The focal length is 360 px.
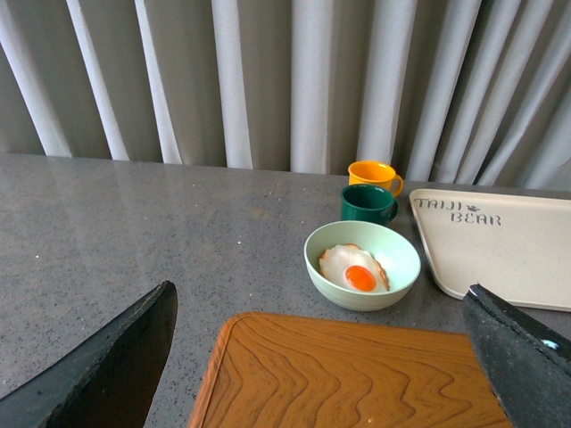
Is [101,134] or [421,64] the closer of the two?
[421,64]

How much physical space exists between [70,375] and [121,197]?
61.1 centimetres

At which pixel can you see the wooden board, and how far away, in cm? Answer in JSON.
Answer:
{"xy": [357, 374], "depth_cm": 32.2}

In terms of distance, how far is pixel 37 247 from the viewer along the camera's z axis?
496 millimetres

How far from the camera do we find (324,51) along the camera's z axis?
55.9 centimetres

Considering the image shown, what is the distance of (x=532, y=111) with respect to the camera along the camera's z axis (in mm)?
591

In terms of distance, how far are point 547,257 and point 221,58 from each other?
579mm

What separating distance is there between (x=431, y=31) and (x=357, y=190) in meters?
0.29

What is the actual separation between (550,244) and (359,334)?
35.6 centimetres

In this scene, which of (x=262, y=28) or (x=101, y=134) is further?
(x=101, y=134)

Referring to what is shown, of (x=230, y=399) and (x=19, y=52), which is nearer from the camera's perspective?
(x=230, y=399)

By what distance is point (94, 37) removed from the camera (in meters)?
0.59

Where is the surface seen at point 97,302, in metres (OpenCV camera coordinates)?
(-0.217, 0.097, 0.409)

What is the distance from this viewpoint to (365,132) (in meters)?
0.65

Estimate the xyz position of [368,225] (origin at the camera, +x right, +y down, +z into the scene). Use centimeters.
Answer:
(10.6, 0.8, 45.6)

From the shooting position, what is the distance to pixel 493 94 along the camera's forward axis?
0.58 meters

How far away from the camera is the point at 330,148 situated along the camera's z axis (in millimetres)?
680

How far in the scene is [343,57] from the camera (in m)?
0.58
